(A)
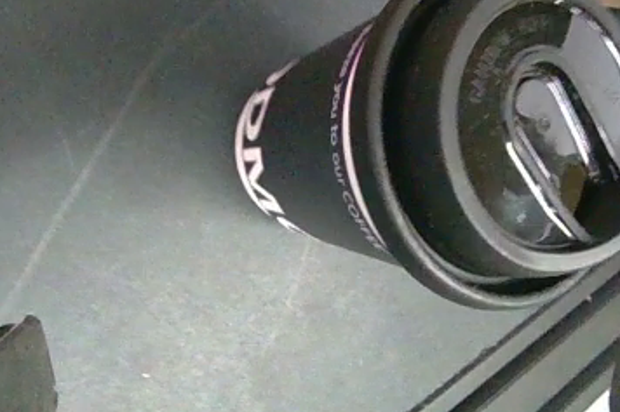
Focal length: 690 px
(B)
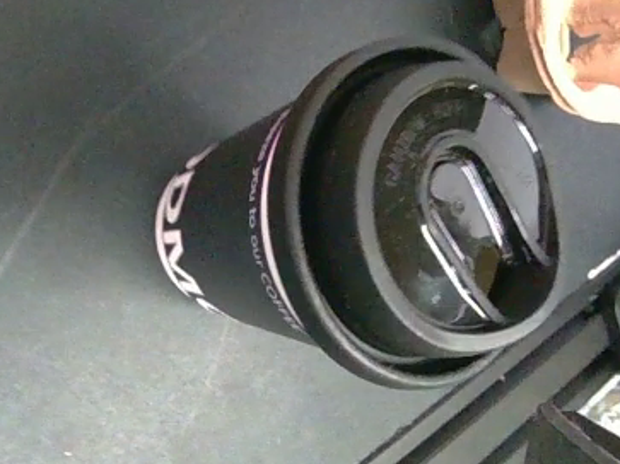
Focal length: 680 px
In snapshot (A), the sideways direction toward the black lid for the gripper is right.
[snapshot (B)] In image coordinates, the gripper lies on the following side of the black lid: left.
